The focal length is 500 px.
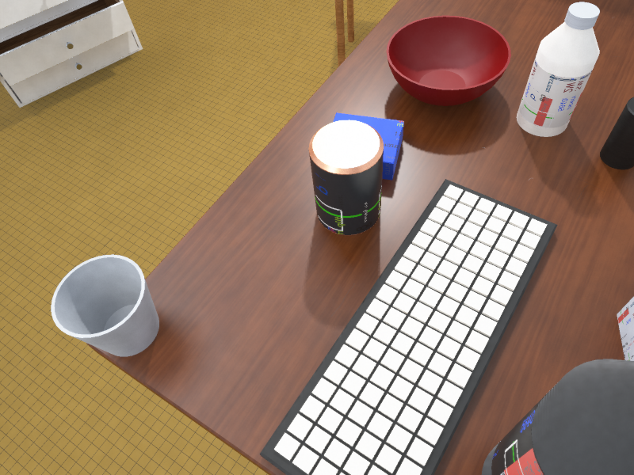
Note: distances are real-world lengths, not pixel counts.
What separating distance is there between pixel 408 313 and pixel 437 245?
85mm

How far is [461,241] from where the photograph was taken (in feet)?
1.72

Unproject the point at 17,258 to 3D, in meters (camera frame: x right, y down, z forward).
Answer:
(-1.006, 0.070, 1.668)

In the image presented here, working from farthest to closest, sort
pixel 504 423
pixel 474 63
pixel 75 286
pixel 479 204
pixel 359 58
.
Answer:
pixel 359 58, pixel 474 63, pixel 479 204, pixel 75 286, pixel 504 423

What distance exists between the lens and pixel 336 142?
491 millimetres

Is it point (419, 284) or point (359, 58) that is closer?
point (419, 284)

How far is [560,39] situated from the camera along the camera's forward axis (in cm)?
53.5

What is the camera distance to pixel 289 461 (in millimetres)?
417

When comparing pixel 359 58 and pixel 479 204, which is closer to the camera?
pixel 479 204

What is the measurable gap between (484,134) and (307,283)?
0.30 m

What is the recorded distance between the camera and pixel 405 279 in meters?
0.50

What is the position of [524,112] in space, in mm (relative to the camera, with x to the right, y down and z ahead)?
(257, -156, 618)

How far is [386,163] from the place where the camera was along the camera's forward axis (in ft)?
1.90

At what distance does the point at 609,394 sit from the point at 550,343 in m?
0.26

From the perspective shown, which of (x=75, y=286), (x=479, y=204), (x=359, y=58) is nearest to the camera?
(x=75, y=286)

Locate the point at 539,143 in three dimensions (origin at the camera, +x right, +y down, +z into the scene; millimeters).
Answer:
(276, -116, 616)

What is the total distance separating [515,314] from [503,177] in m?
0.18

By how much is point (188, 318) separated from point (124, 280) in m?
0.07

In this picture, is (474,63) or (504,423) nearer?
(504,423)

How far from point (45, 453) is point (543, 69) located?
1.43 metres

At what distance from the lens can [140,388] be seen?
1379 mm

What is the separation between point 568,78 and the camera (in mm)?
550

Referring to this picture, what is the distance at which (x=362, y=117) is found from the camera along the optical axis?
623 millimetres
